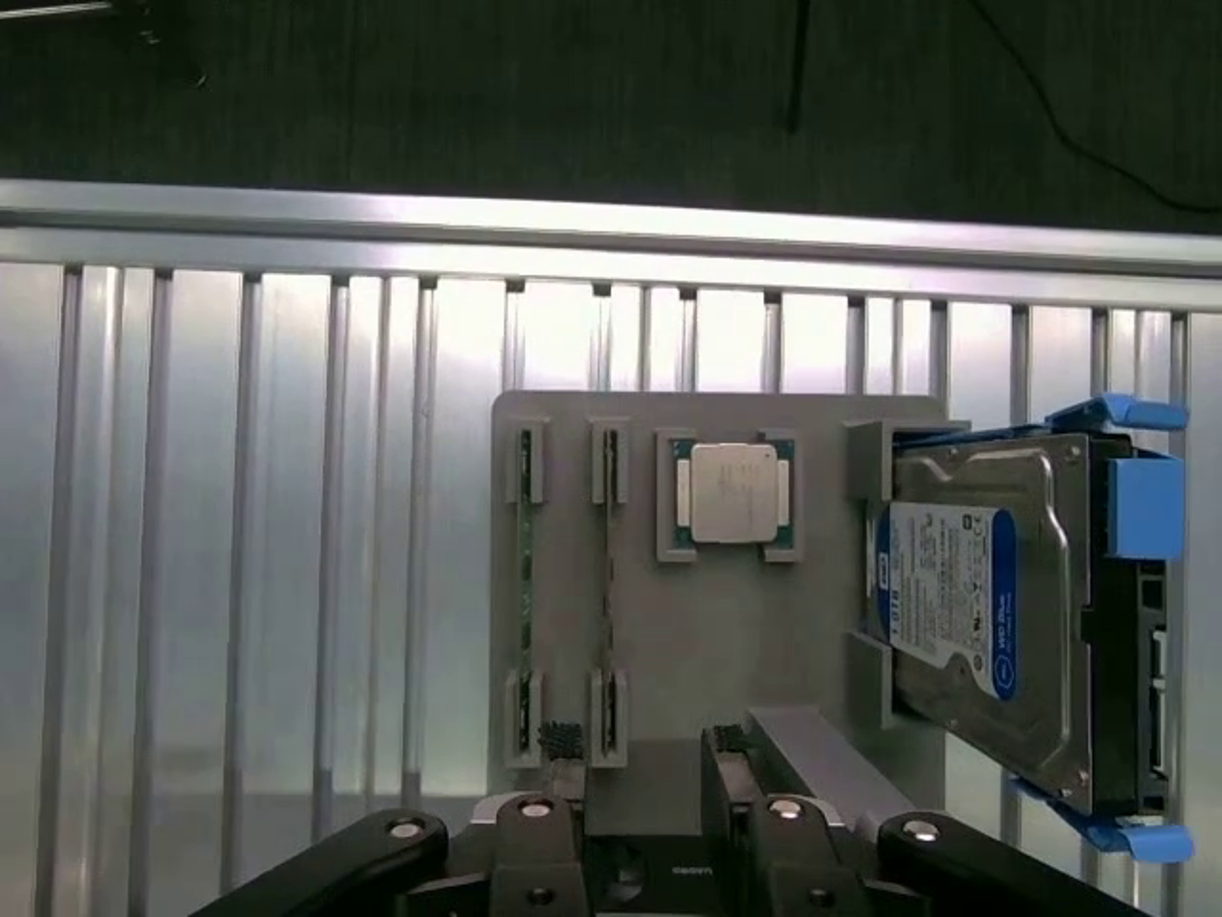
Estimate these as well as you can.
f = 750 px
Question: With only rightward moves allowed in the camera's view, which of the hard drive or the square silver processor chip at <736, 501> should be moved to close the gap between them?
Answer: the square silver processor chip

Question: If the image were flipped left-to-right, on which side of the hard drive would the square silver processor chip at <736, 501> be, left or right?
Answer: right

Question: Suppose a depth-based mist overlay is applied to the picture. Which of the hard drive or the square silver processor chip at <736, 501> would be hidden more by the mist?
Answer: the square silver processor chip

